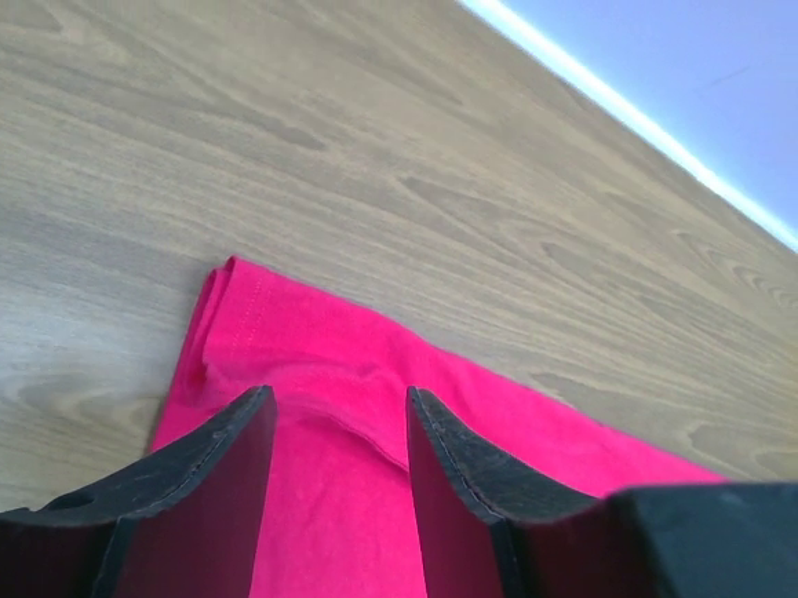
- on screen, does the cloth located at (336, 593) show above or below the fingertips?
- The cloth located at (336, 593) appears below the fingertips in the photo.
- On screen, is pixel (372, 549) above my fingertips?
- No.
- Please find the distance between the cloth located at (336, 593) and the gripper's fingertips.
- I estimate 6.9 in.
